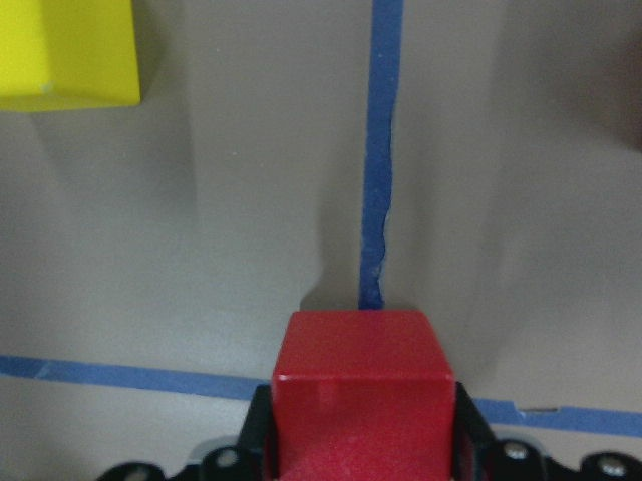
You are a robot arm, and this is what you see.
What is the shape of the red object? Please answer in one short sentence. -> The red object is box-shaped, with flat faces and slightly rounded edges.
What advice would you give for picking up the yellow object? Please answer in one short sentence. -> It should be grasped by two opposite flat sides with moderate, even pressure.
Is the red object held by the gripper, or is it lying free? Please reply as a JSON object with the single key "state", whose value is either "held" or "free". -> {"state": "held"}
What's the camera's distance to the red block at (361, 397)? In mm, please. -> 127
